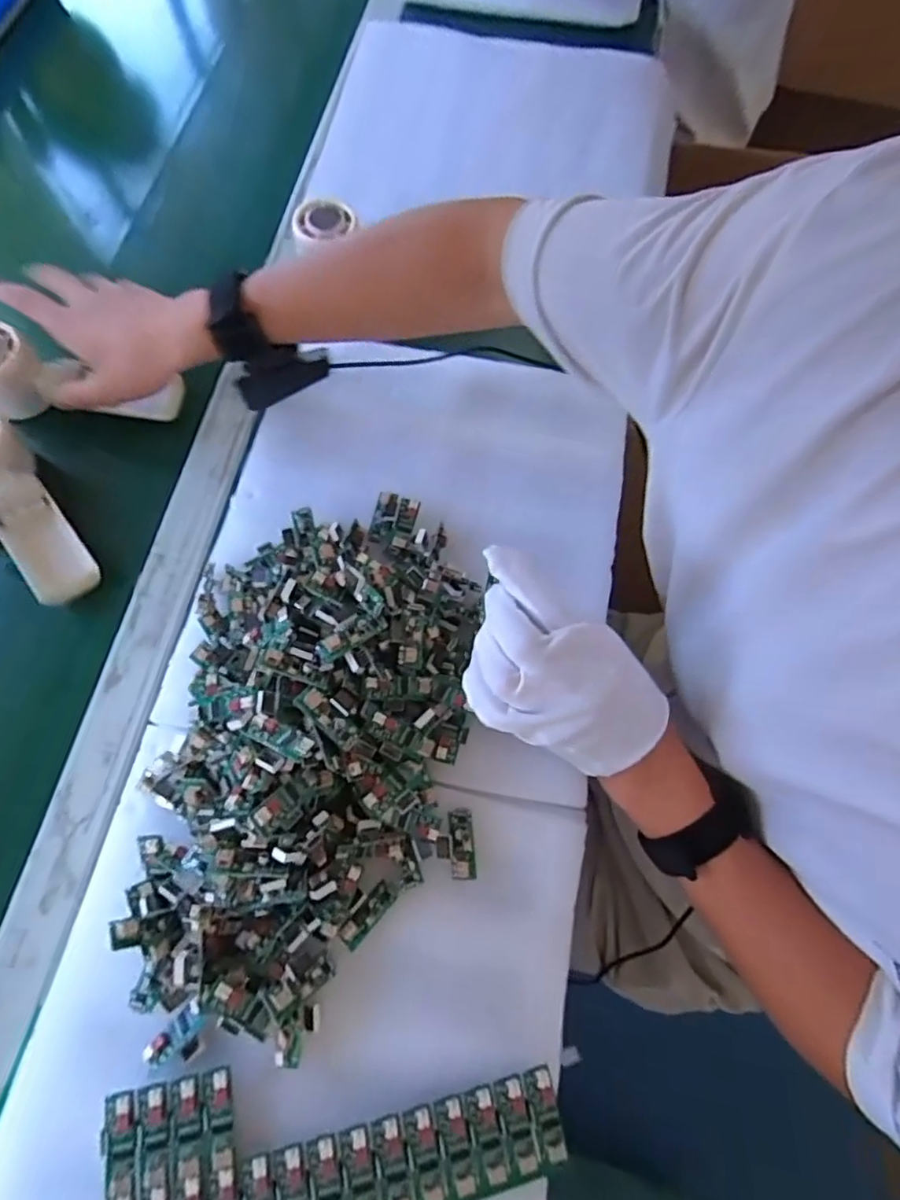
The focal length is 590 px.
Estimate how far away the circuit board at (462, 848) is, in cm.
34.6
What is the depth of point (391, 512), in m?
0.406
